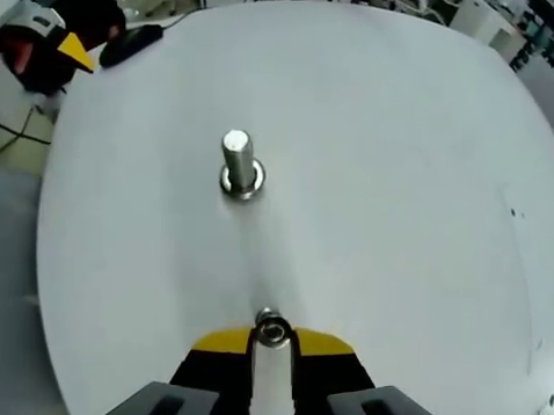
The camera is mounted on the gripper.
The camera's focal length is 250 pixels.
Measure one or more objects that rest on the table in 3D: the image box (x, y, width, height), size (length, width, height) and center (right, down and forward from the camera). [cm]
1. silver metal bolt: [220, 130, 45, 71], [3.5, 2.9, 6.7], [-2.6, -2.8, 17.2] cm

